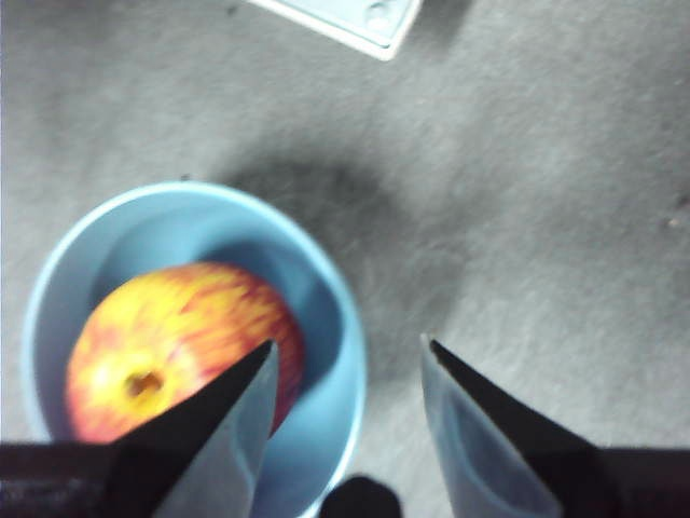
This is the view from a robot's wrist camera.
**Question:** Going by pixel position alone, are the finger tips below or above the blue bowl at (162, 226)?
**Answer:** Below.

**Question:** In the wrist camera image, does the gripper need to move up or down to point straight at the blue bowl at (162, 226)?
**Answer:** Up.

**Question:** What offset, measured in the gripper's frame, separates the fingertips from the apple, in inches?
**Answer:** 2.1 inches left, then 0.1 inches up, then 0.5 inches forward.

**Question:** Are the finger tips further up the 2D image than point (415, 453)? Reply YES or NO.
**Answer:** YES.

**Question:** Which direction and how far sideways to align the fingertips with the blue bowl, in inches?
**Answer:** 2.7 inches left.

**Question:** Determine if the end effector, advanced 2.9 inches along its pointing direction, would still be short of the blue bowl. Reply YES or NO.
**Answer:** NO.

